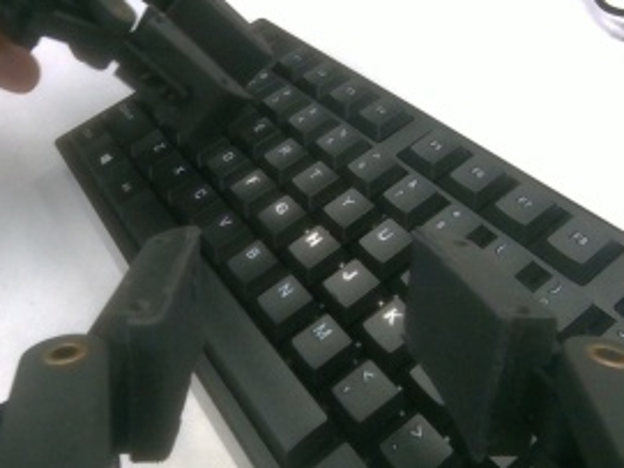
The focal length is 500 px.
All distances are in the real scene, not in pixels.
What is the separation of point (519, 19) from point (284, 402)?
0.763 ft

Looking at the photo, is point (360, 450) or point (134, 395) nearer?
point (134, 395)

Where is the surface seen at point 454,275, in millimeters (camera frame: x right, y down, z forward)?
(23, 7, 86)

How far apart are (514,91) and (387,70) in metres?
0.060

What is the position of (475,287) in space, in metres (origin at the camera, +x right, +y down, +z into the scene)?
(0.025, 0.008, 0.082)

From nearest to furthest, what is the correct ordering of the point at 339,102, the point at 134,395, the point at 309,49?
the point at 134,395 → the point at 339,102 → the point at 309,49

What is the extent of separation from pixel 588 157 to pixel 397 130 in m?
0.075

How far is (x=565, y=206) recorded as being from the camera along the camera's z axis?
0.167 metres

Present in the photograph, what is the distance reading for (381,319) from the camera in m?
0.150

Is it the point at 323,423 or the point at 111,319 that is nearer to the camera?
the point at 111,319

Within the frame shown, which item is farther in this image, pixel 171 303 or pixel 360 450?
pixel 360 450

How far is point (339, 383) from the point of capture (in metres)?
0.140

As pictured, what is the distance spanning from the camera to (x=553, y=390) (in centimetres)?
7.2

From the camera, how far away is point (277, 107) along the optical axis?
21.5 cm

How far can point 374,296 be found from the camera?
15.6 cm

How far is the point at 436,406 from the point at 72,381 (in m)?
0.101

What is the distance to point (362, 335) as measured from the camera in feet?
0.494

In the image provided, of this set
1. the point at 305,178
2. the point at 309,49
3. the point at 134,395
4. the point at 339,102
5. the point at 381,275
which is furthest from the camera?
the point at 309,49

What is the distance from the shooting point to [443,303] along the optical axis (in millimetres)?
90

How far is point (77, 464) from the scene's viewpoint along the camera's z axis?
4.7 cm

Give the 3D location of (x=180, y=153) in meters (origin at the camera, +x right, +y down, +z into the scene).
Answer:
(-0.057, -0.035, 0.213)

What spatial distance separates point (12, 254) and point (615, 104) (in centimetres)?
26.7

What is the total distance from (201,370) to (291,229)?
56mm
